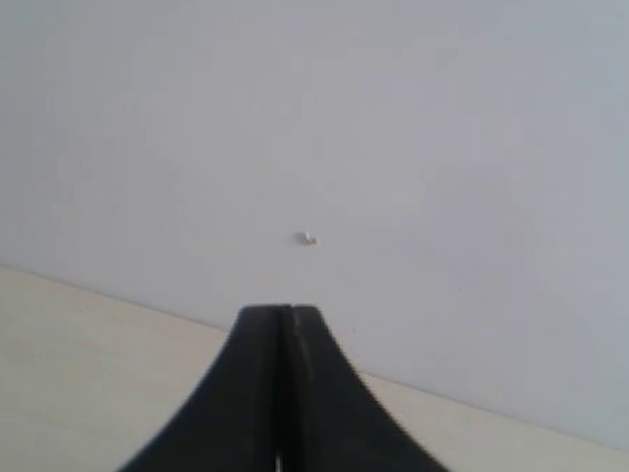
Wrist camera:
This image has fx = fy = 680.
1. What depth would a depth sensor at the camera report for pixel column 583, row 215? Tell me briefly.
Roughly 71.0 centimetres.
2. Which lies at the greater depth: pixel column 2, row 11 or pixel column 347, row 160? Tell me briefly.
That would be pixel column 347, row 160.
3. What is the direct line distance between pixel column 583, row 215 and pixel column 2, row 11? Tell me briefly.
Roughly 58.4 centimetres in a straight line.
